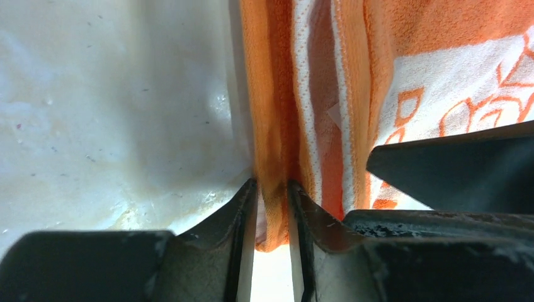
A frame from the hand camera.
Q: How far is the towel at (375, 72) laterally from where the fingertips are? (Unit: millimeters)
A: right: 57 millimeters
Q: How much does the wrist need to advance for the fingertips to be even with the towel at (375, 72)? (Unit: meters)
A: approximately 0.048 meters
